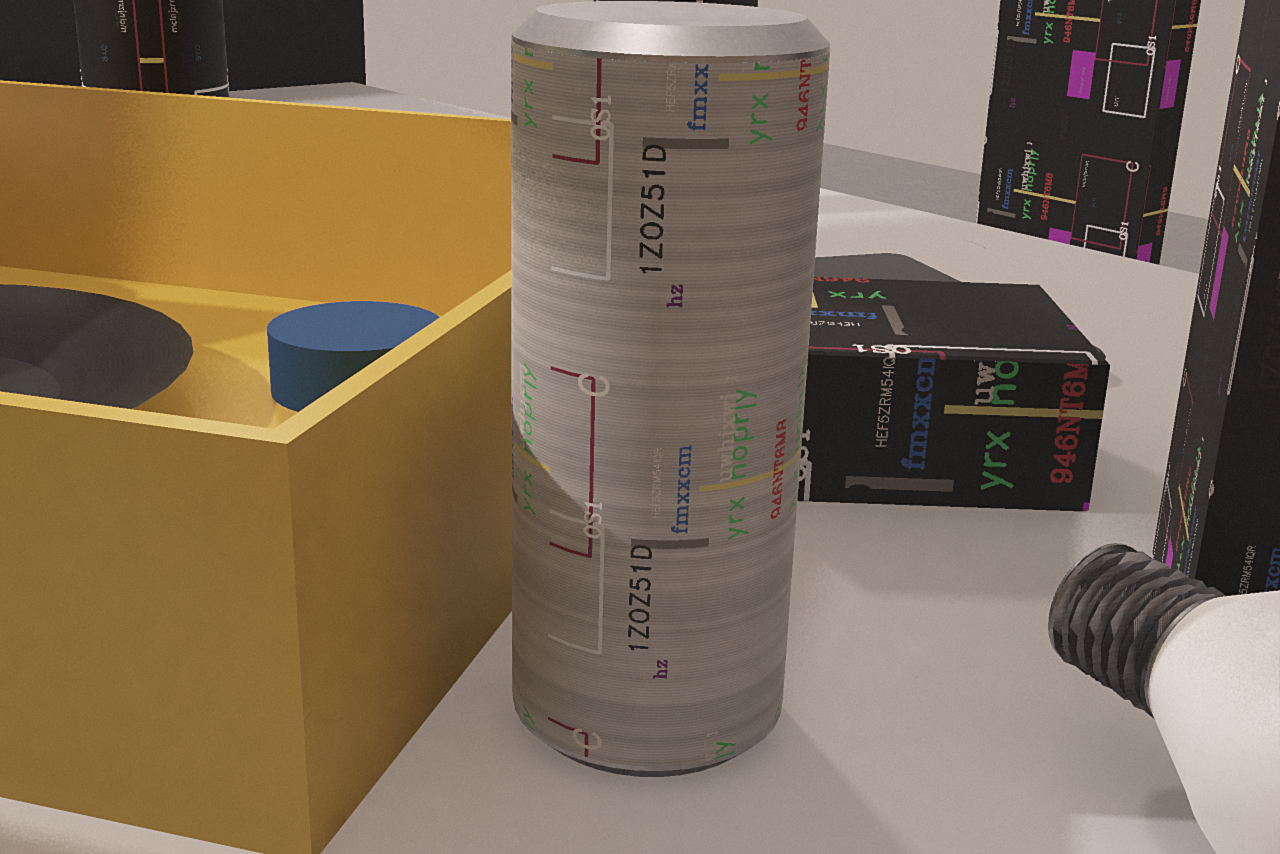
Is the box located at (x=948, y=397) less than 7 inches from the camera?
No
i need the depth for the can located at (x=659, y=371)
Round it. Tell me briefly.
The can located at (x=659, y=371) sits about 9 inches away.
Relative to the camera, is the spot at (x=21, y=193) farther off than the spot at (x=1211, y=830)?
Yes
So how far away from us is the spot at (x=107, y=783) in this picture? Round it. Tell me briefly.
Somewhere near 10 inches.
What margin of depth does the spot at (x=841, y=578) have over the spot at (x=611, y=677)? Round it. Tell me briefly.
4 inches.
